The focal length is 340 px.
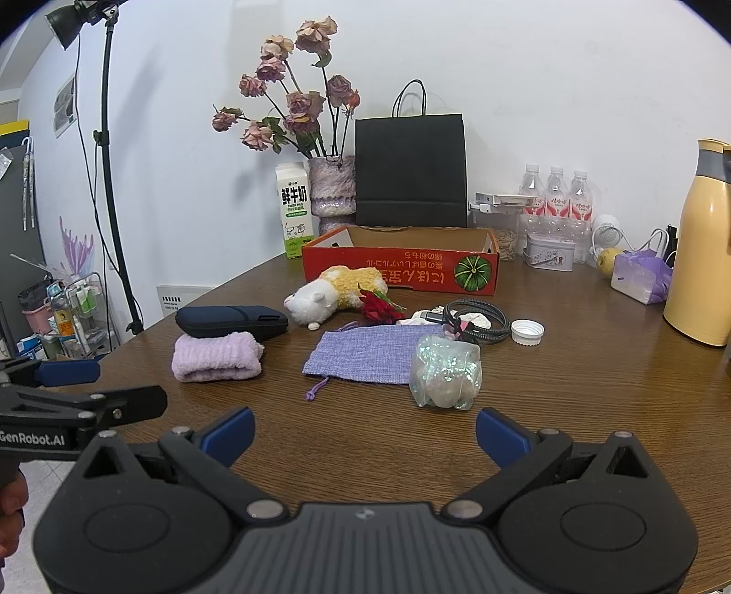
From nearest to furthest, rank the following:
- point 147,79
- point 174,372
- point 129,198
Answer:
point 174,372 < point 147,79 < point 129,198

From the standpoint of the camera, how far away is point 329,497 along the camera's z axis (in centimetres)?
20.6

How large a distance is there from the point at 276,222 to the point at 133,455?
3.244ft

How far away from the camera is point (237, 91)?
802 millimetres

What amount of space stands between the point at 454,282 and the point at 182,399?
1.356 feet

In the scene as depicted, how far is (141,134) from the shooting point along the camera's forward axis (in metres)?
0.963

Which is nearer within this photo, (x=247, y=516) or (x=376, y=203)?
(x=247, y=516)

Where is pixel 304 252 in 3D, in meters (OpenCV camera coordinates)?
(-0.108, -0.130, 0.564)

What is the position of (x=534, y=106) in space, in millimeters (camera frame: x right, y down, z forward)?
(397, -530, 608)

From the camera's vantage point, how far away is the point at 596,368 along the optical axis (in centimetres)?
31.4

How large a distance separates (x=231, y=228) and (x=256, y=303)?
2.042ft

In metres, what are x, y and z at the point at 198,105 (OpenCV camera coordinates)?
(-0.571, -0.755, 0.854)

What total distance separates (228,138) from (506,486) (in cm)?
113.8

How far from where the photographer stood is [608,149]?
58.2 cm

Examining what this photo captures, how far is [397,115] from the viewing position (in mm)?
721

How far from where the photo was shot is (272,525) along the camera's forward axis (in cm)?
5.2

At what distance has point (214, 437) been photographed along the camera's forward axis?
0.316ft

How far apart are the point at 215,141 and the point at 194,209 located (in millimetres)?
261

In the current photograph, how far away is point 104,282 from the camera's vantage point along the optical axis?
1392 millimetres

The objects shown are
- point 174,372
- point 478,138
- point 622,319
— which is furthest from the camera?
point 478,138

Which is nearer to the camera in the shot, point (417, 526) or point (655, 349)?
point (417, 526)

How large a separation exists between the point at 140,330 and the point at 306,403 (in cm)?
82.2
